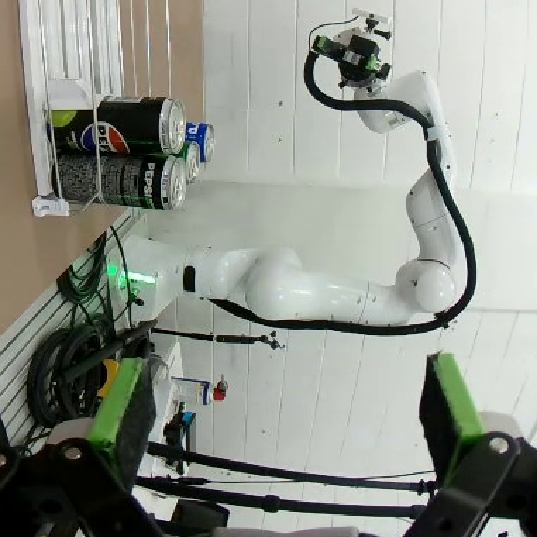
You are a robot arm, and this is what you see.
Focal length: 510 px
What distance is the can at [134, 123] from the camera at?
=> Maybe 47.4 cm.
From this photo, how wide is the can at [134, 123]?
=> Something like 5.4 cm.
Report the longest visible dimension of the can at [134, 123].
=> Maybe 13.5 cm.
